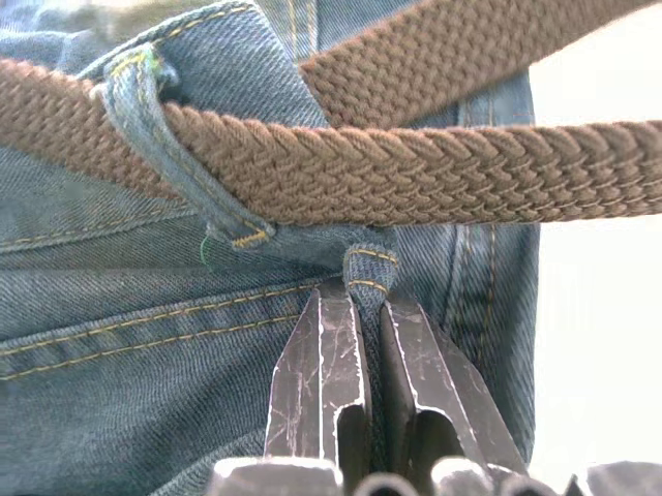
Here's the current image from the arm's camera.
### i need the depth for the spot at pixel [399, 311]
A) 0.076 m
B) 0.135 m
A

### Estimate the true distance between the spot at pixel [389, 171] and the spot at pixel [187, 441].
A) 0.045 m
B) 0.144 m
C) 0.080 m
C

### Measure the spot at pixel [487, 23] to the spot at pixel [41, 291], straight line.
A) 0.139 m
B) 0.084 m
A

